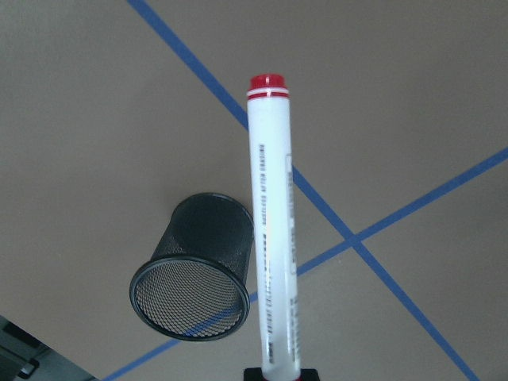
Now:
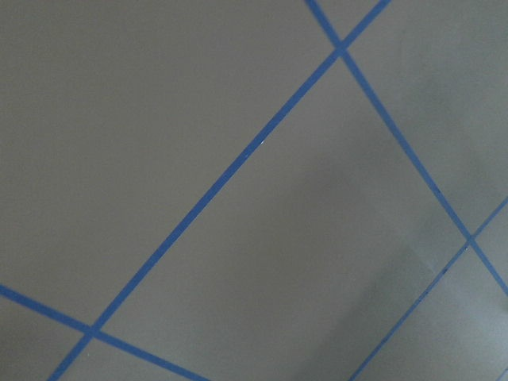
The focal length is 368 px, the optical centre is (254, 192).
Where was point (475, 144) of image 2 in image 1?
out of view
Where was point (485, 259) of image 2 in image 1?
out of view
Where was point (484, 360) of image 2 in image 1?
out of view
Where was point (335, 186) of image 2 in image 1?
out of view
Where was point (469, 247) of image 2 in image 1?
out of view
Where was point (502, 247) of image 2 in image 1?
out of view
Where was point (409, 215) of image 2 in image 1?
out of view
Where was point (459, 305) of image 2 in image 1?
out of view
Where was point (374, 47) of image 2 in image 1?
out of view
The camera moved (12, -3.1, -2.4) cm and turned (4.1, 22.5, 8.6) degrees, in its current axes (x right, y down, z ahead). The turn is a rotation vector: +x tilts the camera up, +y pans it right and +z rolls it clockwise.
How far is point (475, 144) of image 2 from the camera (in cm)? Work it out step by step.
Match in image 1: out of view, so can't triangulate
Depth by eye ≈ 48.7 cm
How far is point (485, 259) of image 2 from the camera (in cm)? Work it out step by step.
Match in image 1: out of view, so can't triangulate
Depth by eye ≈ 59.8 cm
